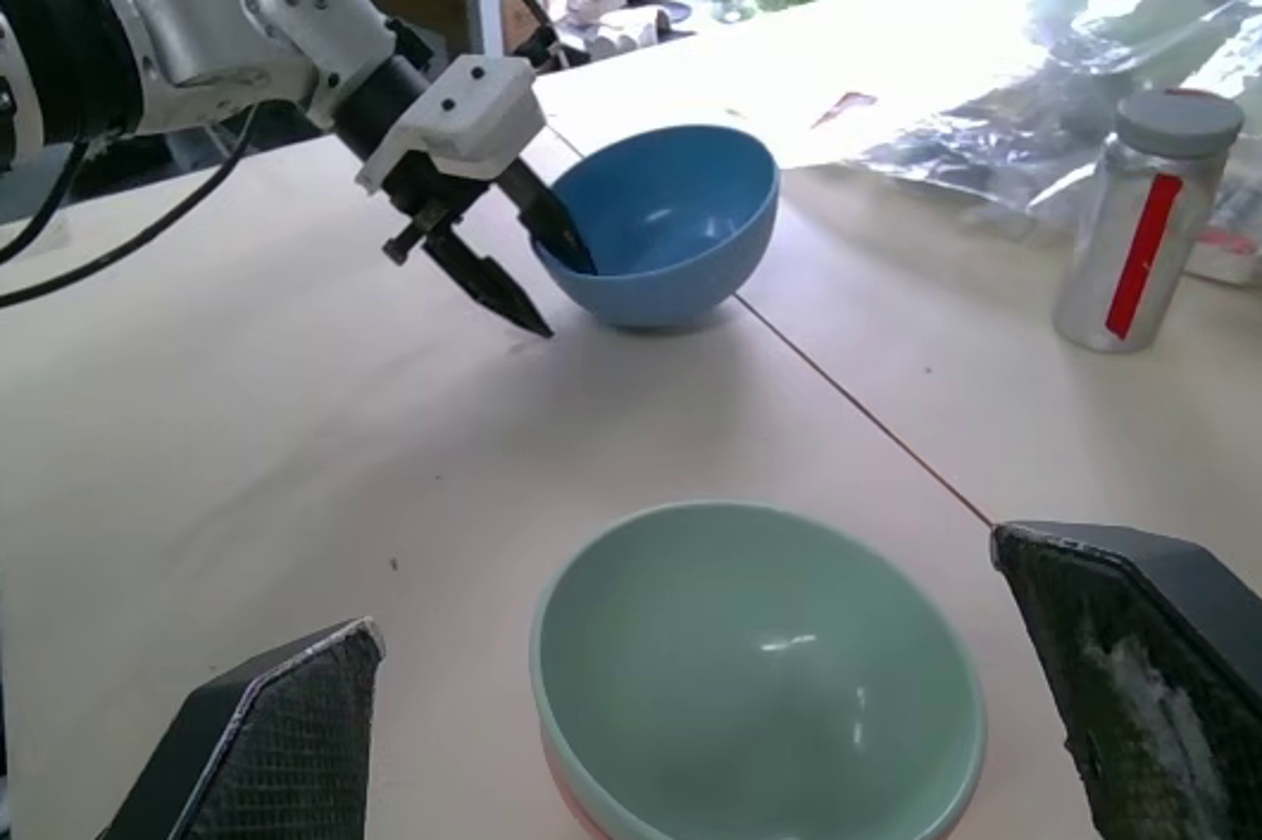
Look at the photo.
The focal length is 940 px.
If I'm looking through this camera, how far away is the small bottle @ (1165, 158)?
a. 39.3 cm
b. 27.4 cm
a
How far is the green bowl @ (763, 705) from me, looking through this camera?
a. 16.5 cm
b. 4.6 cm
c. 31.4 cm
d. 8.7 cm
c
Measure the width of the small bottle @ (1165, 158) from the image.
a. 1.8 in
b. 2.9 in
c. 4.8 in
a
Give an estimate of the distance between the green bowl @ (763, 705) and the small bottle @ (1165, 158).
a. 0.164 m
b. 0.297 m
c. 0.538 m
b
